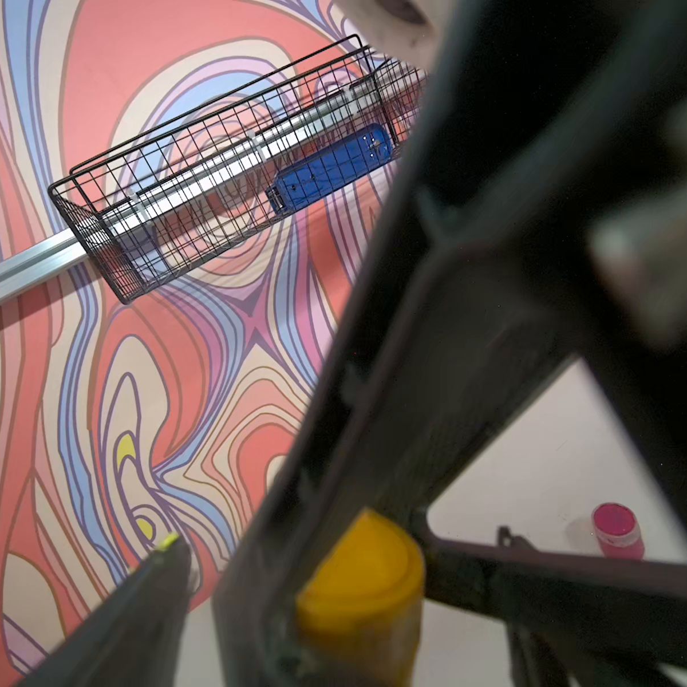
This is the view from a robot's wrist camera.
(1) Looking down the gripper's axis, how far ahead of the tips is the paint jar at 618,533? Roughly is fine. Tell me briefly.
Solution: 15 cm forward.
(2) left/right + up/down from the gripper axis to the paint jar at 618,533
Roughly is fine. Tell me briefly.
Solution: Move 23 cm right and 19 cm down.
